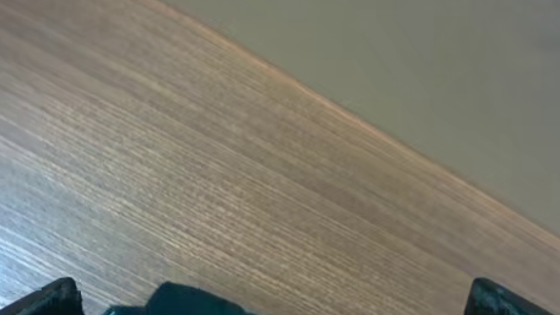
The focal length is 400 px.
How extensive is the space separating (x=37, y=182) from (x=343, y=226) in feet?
0.61

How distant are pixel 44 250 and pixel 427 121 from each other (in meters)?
0.28

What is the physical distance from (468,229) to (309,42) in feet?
0.64

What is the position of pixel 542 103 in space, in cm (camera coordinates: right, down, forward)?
(18.4, -3.8, 27.8)

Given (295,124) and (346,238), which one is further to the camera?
(295,124)

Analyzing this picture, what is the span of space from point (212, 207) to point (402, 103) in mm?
179

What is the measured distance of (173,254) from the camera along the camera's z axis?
0.21m

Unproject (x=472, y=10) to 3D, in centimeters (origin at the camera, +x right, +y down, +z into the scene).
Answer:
(12.5, -9.5, 25.7)

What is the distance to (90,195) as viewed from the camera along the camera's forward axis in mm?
218

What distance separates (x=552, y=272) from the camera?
0.32 m

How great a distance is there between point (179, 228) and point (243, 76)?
0.499 ft

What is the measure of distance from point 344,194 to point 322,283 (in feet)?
0.24

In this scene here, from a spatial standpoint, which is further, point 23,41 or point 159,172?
point 23,41

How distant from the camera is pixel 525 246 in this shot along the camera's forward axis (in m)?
0.33

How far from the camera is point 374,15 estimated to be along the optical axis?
0.28 meters

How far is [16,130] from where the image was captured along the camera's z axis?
226 mm

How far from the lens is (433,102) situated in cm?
31.1

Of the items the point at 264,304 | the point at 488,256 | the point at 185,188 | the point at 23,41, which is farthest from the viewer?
the point at 488,256

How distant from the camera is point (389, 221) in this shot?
0.29 meters

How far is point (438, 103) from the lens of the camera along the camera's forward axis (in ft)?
1.02

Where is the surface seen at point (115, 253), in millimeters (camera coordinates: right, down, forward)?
(-85, 49, 204)

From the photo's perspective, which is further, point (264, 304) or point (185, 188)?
point (185, 188)

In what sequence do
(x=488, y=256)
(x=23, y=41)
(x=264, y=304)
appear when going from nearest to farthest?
1. (x=264, y=304)
2. (x=23, y=41)
3. (x=488, y=256)
